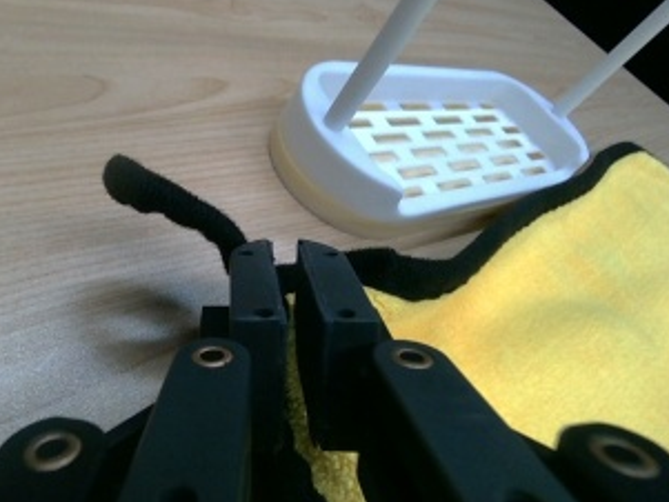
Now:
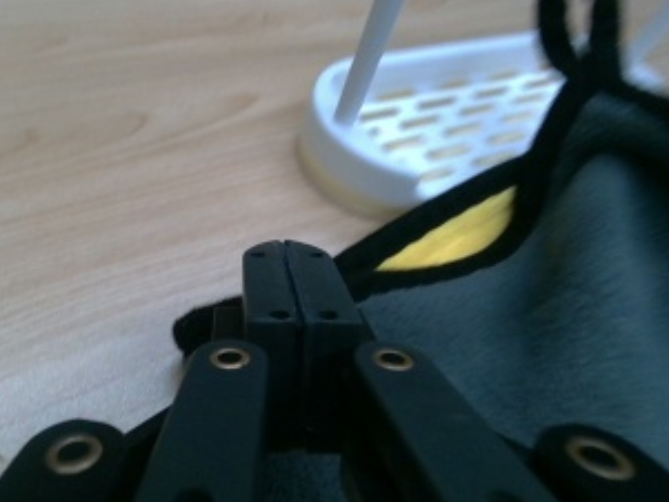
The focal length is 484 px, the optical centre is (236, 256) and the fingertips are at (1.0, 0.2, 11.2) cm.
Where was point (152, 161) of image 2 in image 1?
[114, 135]
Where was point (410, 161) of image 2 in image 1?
[392, 175]
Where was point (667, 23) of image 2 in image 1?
[596, 83]
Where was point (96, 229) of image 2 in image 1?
[48, 207]
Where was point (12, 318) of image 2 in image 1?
out of view
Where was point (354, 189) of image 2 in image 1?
[333, 197]
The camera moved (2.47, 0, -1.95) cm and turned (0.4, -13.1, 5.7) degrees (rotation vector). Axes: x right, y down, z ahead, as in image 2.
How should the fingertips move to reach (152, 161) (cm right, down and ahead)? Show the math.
Match in image 1: (114, 135)
Lens distortion: small
Without the rotation = (114, 135) rotated by (-0.4, 13.1, -5.7) degrees = (216, 149)
Shift in x = 216 - 152 = 64 px
Pixels from centre = 216 - 236 = -20 px
Depth = (focal length · move right - pixels from centre · move ahead) / shift = (484 · 2.47 - (-20) · (-1.95)) / 64 = (1195.48 - 39) / 64 = 1156.48 / 64 = 18.1 cm
Right of the camera = (x - centre x) · depth / focal length = (152 - 236) · 18.1 / 484 = -3.1 cm
Down from the camera = (y - centre y) · depth / focal length = (161 - 256) · 18.1 / 484 = -3.6 cm
From the fingertips = (right, down, depth) - fingertips = (-3.1, -3.6, 18.1) - (1.0, 0.2, 11.2) = (-4.1, -3.8, 6.9) cm
Between the fingers? no
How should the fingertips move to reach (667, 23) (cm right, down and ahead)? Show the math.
Match in image 1: (596, 83)
Lens distortion: small
Without the rotation = (596, 83) rotated by (-0.4, 13.1, -5.7) degrees = (780, -2)
Shift in x = 780 - 667 = 113 px
Pixels from centre = 780 - 236 = 544 px
Depth = (focal length · move right - pixels from centre · move ahead) / shift = (484 · 2.47 - 544 · (-1.95)) / 113 = (1195.48 - (-1060.8)) / 113 = 2256.28 / 113 = 20.0 cm
Right of the camera ≈ 18.0 cm
Down from the camera ≈ -9.7 cm
From the fingertips = (right, down, depth) - fingertips = (18.0, -9.7, 20.0) - (1.0, 0.2, 11.2) = (17.0, -9.9, 8.8) cm
Between the fingers? no
